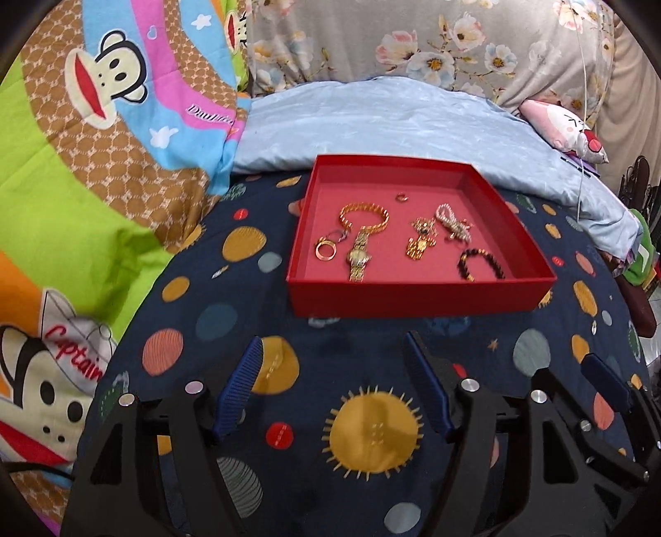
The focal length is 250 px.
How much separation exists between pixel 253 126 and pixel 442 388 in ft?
1.962

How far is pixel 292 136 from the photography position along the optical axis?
17.03 inches

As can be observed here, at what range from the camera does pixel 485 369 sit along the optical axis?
169 millimetres

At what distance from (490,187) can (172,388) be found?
1.373 ft

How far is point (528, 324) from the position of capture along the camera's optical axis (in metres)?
0.189

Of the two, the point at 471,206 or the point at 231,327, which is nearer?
the point at 231,327

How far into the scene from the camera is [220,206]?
35.0 cm

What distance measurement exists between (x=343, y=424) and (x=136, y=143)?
445mm

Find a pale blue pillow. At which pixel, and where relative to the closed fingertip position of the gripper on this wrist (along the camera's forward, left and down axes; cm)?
(383, 123), offset (36.6, -12.0, -36.0)

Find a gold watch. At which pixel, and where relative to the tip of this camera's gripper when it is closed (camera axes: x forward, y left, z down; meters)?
(358,256), offset (0.120, -0.027, -0.046)

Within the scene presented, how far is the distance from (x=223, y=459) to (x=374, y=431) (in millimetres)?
108

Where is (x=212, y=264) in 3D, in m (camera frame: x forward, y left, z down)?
(0.263, 0.133, -0.005)

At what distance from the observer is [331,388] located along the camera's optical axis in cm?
17.0

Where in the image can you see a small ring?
(402, 198)

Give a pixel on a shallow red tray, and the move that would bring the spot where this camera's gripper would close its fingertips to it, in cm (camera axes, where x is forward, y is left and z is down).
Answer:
(417,295), offset (5.0, -6.5, -1.4)

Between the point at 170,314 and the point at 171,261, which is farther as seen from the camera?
the point at 171,261

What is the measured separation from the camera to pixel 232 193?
37.7 cm

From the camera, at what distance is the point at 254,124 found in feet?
1.677

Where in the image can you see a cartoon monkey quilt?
[103, 136]

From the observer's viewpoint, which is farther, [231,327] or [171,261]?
[171,261]

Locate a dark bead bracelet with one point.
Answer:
(481, 264)

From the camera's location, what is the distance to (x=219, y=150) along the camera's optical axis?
1.163 ft

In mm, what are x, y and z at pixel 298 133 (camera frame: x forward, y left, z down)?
(442, 62, -262)
